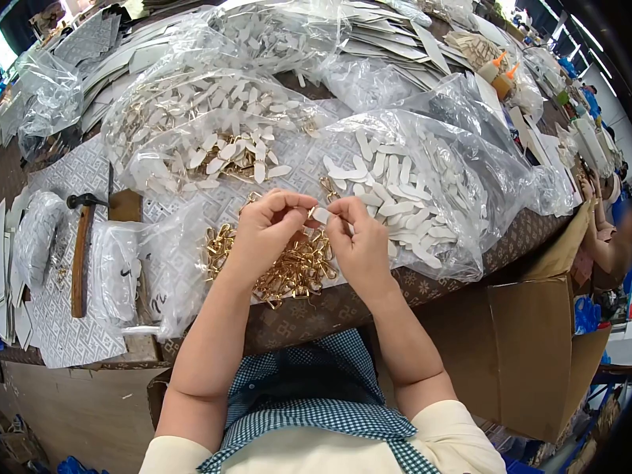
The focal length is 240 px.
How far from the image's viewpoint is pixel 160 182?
1.119ft

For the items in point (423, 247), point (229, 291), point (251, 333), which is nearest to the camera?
point (229, 291)

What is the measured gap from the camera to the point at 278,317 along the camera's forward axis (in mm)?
334

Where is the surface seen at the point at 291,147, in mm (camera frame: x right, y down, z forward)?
(-41, -158, 403)

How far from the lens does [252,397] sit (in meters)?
0.348

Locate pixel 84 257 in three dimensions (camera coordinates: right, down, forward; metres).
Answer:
(-0.425, 0.039, 0.290)

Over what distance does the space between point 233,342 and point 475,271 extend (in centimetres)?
37.0

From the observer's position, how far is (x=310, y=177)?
0.394 meters

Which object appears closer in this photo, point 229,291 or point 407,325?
point 229,291

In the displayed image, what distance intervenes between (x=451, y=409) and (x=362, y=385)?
0.775 feet

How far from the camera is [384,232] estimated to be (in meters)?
0.278

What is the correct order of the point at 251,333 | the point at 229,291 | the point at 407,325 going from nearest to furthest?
1. the point at 229,291
2. the point at 407,325
3. the point at 251,333

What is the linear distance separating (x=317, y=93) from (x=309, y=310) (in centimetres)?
42.5

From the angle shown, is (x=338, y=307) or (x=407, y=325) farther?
(x=338, y=307)

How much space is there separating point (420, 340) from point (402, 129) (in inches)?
14.68

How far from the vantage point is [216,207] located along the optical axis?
1.183 feet

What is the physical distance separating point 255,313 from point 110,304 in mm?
229

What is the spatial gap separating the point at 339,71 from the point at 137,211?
484 mm

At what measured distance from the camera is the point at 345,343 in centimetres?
49.0

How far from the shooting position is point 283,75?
46.3cm

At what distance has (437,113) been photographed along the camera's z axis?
1.376 feet

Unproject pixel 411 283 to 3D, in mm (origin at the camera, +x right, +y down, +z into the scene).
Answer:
(157, 75, 373)
